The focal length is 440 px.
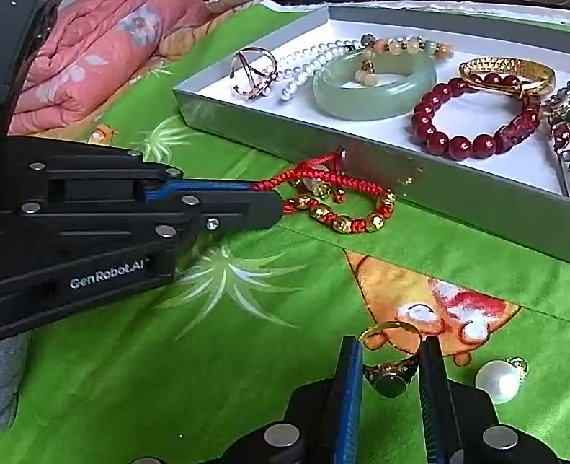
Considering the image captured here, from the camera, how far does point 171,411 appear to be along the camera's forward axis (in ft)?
0.510

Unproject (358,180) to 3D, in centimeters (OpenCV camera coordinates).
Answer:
(3.4, -2.4, 20.5)

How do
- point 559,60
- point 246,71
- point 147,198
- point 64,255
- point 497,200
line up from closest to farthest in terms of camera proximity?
point 64,255 → point 497,200 → point 147,198 → point 559,60 → point 246,71

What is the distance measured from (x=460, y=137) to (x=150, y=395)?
0.592 feet

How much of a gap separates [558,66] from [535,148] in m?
0.098

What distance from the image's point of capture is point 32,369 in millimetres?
197

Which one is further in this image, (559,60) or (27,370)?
(559,60)

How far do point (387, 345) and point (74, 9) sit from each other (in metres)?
1.238

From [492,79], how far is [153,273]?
219mm

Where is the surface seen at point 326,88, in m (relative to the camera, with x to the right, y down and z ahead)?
(0.022, -0.087, 0.260)

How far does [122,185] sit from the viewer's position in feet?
0.624

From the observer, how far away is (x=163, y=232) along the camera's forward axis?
14.6cm

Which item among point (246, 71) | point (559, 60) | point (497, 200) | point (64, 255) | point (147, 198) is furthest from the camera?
point (246, 71)

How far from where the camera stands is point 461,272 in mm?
158

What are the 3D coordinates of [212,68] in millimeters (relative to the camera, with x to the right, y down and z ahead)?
(-60, -123, 322)

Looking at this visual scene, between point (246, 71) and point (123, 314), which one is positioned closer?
point (123, 314)

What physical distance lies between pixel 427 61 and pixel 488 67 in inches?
1.65

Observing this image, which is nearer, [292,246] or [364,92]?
[292,246]

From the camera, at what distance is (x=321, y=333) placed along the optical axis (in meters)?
0.160

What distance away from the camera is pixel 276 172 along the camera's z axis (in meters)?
0.245

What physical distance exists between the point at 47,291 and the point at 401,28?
318mm

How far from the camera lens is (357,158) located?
197 millimetres

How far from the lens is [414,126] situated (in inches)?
8.83
